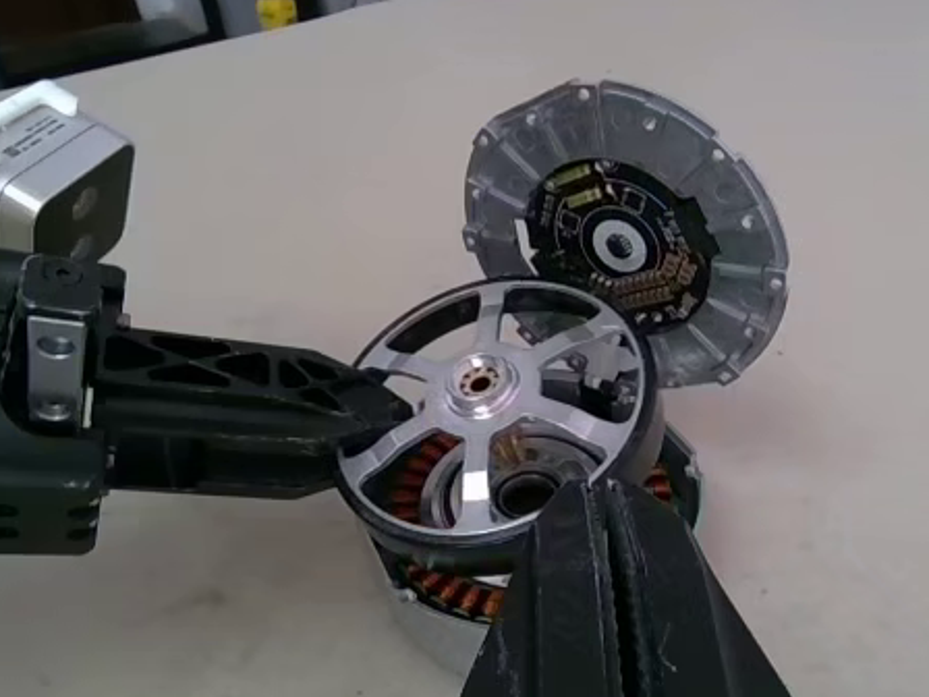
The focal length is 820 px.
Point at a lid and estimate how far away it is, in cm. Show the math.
Pixel: (606, 191)
Edge pixels: (484, 128), (780, 315)
Span in the image = sqrt((780 - 484)**2 + (315 - 128)**2) = 350 px
Actual span ~ 9.0 cm
Distance = focal length * actual span / span in the image = 820 * 9.0 / 350 = 21.1 cm
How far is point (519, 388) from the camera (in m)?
0.204
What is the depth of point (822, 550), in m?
0.231
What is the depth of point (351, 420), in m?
0.196
